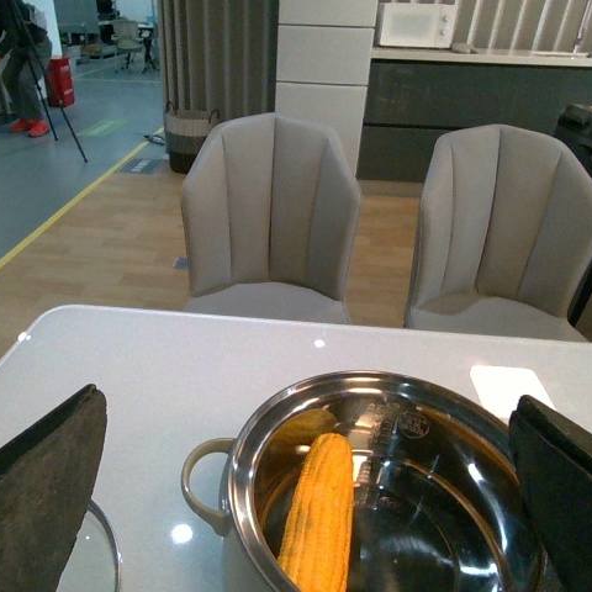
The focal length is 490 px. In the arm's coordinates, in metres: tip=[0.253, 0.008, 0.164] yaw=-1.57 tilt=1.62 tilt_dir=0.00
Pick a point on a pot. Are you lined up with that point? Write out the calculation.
Pot: at (237, 560)
Going straight down, the gripper lands: below the image
Offset right in the image ≈ -0.017 m
Offset up in the image ≈ 0.133 m
Image right, in the arm's axes = (cos(yaw), sin(yaw)) = (cos(-1.57), sin(-1.57)) = (0.001, -1.000)
Image up, in the arm's axes = (-sin(yaw), cos(yaw)) = (1.000, 0.001)
Move = offset right × image right + offset up × image up = -0.017 × (0.001, -1.000) + 0.133 × (1.000, 0.001) = (0.133, 0.017) m
Goal = tip + move = (0.253, 0.008) + (0.133, 0.017) = (0.386, 0.025) m
Length of the move = √(0.133² + 0.017²) = 0.134 m
Lined up (within 0.02 m)? 0.134 ≥ 0.02, so no
